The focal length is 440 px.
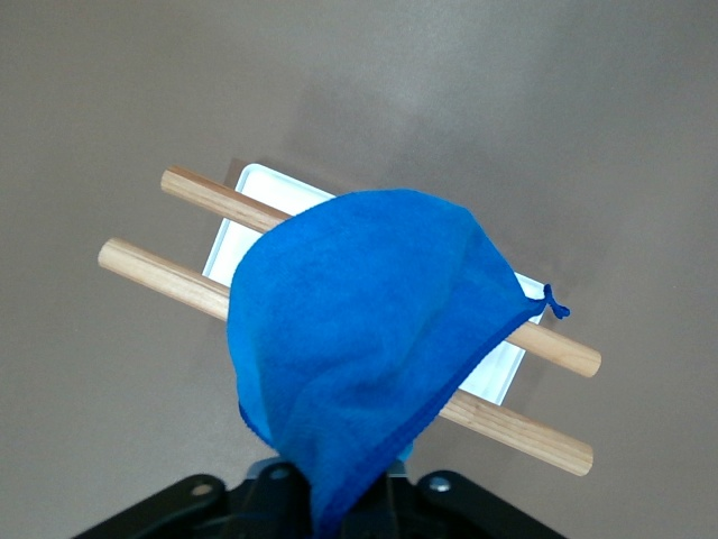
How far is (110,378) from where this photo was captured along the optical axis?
34.0 centimetres

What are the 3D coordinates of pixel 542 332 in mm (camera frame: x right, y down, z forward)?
(91, 30, 220)

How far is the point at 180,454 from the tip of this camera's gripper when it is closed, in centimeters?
23.5

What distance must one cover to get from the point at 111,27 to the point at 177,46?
2.10 inches

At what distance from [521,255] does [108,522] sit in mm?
286

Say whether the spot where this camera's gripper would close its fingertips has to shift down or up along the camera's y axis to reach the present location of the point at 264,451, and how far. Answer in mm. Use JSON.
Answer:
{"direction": "down", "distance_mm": 75}

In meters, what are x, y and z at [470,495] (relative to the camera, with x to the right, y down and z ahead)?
(0.026, 0.054, 0.105)

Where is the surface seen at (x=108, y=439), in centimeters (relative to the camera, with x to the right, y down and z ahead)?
(-20.2, 13.2, 34.3)

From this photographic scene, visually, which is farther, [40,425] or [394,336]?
[40,425]

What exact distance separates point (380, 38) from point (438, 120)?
72 millimetres

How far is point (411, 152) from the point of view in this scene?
0.32 metres

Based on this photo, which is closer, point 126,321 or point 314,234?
point 314,234

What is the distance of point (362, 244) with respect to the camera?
14.8 cm

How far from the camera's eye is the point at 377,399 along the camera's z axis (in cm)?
11.8

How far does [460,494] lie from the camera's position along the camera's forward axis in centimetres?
10.5

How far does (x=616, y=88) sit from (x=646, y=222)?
97mm

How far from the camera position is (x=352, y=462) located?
0.339 feet

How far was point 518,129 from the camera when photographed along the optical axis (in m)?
0.31

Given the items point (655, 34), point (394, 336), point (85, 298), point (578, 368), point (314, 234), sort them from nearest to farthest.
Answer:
point (394, 336)
point (314, 234)
point (578, 368)
point (655, 34)
point (85, 298)

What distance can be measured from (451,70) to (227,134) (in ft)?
0.56

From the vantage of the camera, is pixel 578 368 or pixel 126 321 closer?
pixel 578 368

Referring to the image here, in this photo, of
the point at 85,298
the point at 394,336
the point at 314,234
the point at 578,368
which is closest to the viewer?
the point at 394,336

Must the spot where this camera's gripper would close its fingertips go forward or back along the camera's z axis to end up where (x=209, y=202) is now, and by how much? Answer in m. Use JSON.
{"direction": "forward", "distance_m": 0.053}

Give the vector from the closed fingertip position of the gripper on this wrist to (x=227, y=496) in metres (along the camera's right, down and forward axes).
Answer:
(-0.025, -0.004, -0.051)

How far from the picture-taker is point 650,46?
300mm

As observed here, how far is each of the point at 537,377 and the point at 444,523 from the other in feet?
0.80

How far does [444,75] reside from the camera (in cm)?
31.1
